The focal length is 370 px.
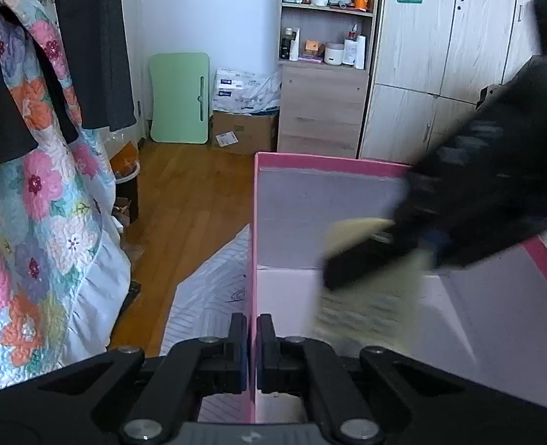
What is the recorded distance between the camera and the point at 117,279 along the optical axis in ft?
3.242

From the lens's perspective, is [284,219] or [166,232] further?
[166,232]

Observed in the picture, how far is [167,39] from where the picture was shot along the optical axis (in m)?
2.012

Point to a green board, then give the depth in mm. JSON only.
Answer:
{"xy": [178, 98], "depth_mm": 2181}

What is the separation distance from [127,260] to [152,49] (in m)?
1.589

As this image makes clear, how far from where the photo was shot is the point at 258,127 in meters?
2.082

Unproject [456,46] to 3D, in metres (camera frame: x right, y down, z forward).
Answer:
(0.974, -0.927, 1.617)

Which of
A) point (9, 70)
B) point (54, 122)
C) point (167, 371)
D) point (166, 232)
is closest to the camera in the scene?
point (167, 371)

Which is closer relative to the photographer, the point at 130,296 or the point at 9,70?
the point at 9,70

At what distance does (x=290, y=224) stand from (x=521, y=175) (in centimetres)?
19.5

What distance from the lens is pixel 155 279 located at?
1.303 metres

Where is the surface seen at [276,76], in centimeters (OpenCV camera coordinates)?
(2.6, -81.1, 195.8)

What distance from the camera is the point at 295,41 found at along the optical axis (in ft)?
5.812

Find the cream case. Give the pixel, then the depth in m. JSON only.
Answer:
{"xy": [368, 311], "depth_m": 0.156}

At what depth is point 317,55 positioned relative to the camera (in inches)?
73.11

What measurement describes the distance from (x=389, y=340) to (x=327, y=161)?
0.141 meters

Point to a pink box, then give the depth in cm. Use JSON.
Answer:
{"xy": [322, 161], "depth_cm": 25.7}

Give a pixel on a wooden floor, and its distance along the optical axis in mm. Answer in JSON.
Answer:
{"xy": [184, 207], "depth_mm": 1717}

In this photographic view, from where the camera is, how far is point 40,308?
0.709m

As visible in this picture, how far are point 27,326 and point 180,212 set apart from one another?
108.3cm

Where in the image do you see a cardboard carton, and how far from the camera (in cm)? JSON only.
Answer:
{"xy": [244, 130], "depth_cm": 210.9}

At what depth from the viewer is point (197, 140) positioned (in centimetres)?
229.5
